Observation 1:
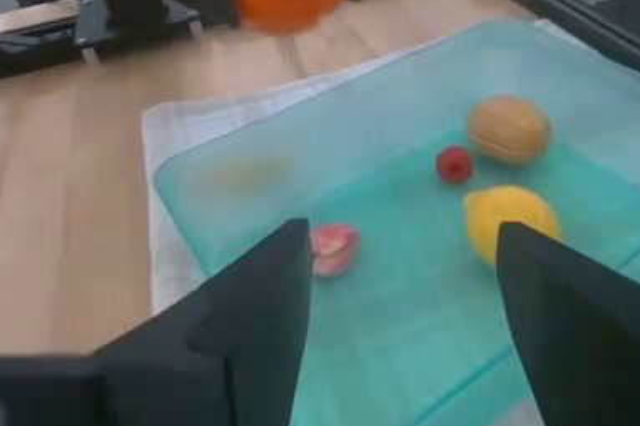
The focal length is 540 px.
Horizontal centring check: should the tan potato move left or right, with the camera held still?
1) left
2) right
1)
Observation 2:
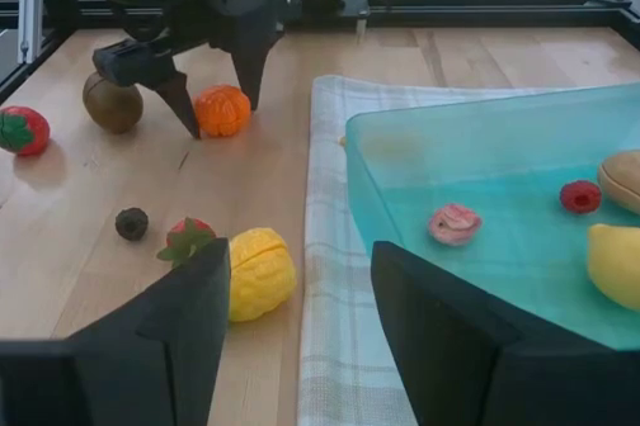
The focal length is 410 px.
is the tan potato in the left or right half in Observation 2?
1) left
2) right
2)
